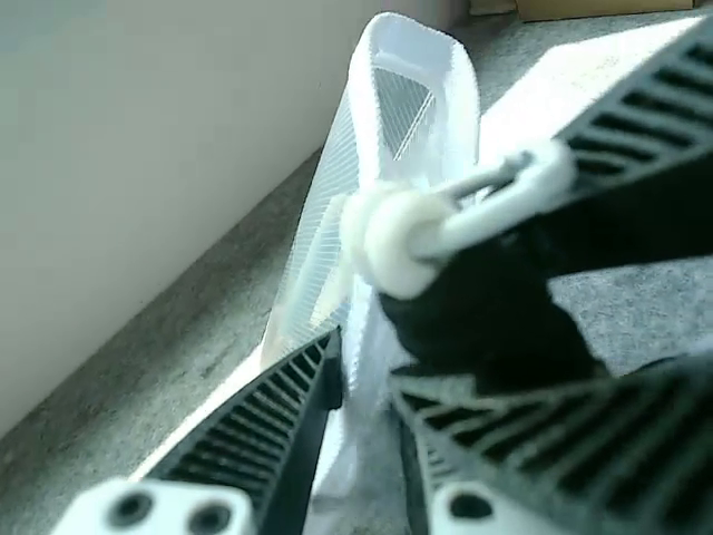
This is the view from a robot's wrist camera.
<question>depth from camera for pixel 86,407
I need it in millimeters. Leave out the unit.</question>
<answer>395</answer>
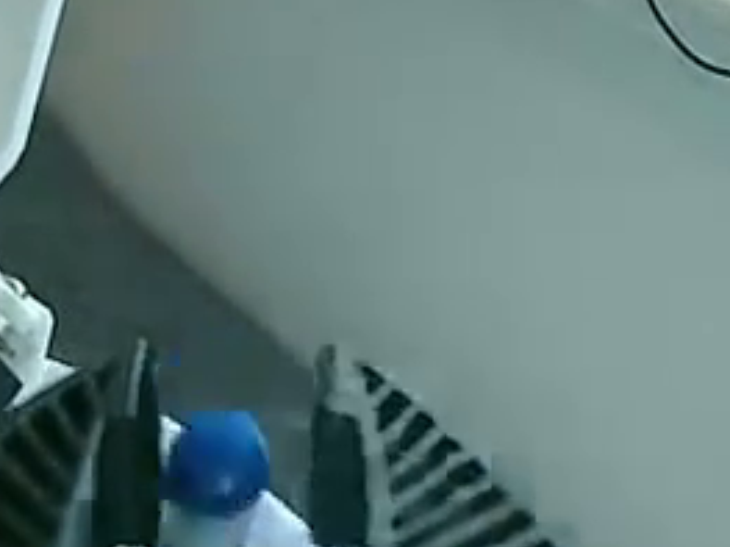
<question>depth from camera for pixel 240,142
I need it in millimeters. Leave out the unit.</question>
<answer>616</answer>
